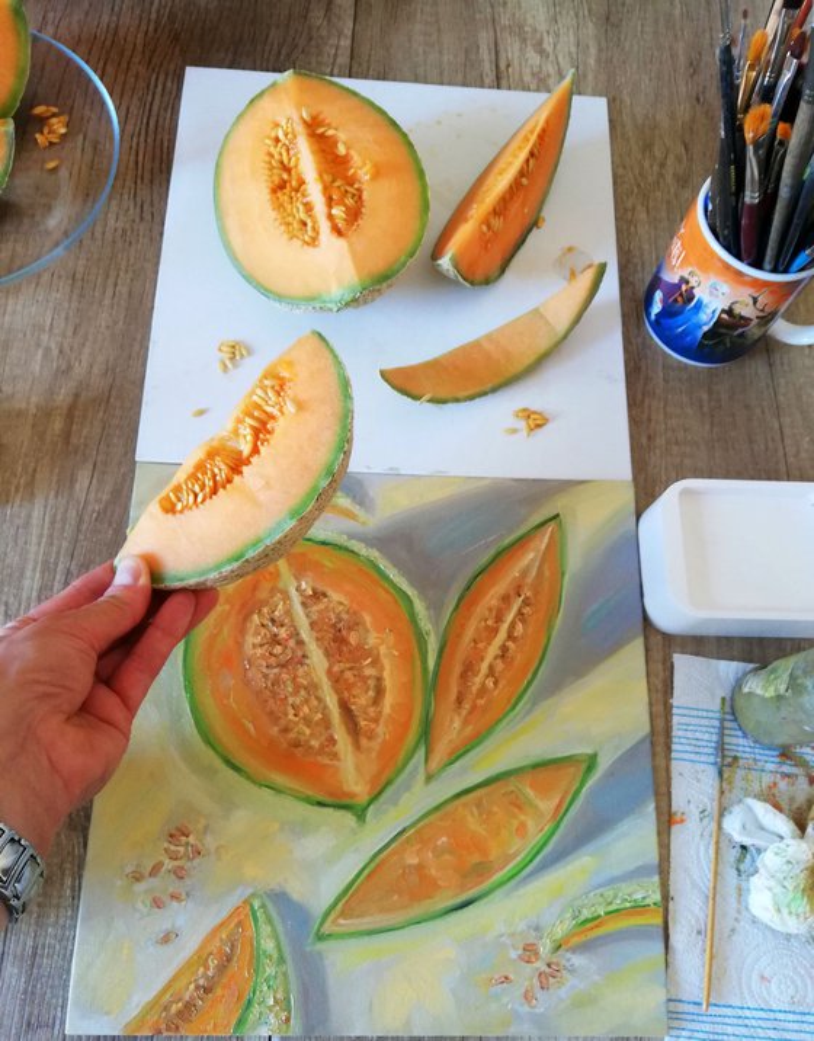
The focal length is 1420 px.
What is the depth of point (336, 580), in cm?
80.5
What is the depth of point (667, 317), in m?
0.86
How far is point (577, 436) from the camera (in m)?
0.86
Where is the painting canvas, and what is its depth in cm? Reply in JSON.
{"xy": [391, 782], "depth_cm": 76.9}
